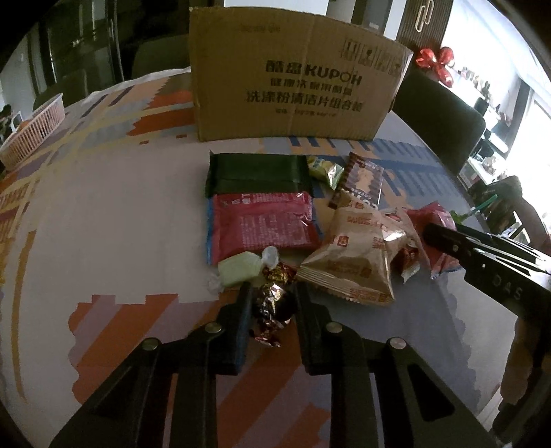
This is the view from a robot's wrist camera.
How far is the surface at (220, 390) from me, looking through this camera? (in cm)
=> 10 centimeters
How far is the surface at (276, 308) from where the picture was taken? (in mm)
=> 107 millimeters
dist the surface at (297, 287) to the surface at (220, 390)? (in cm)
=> 8 centimeters
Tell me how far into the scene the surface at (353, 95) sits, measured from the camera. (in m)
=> 0.18 meters
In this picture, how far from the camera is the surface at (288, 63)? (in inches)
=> 6 inches
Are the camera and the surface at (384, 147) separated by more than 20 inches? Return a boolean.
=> false
